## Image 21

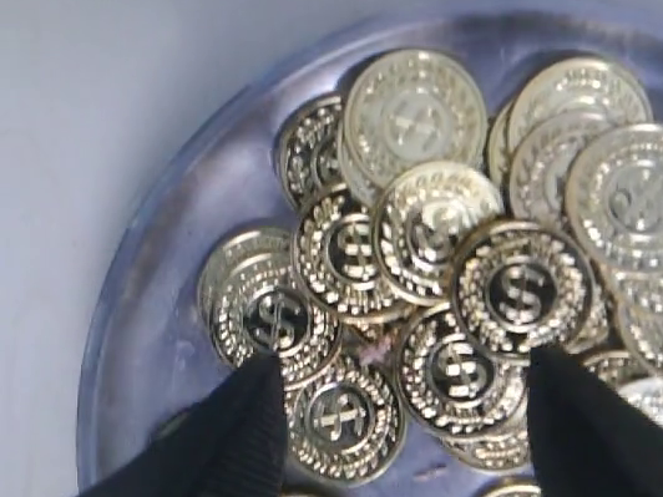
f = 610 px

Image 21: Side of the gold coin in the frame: right.
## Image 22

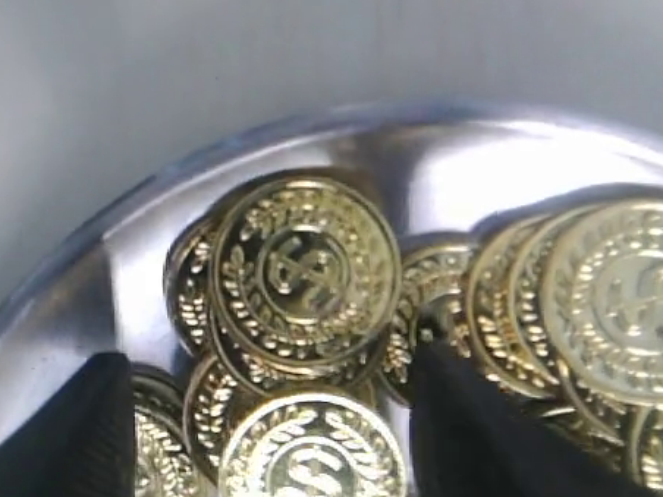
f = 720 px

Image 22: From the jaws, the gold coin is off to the right as seen in the photo.
